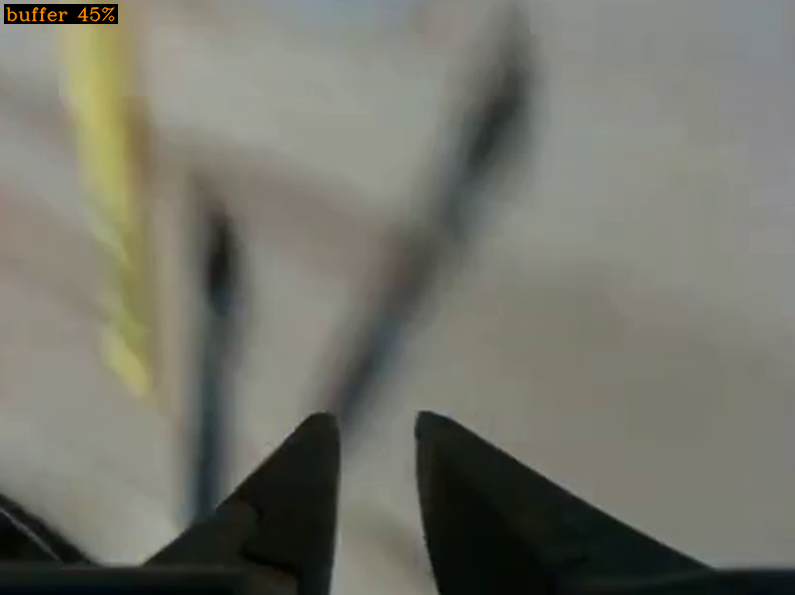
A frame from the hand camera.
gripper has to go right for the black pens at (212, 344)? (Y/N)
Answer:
N
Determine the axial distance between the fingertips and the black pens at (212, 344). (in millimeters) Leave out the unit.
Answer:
105
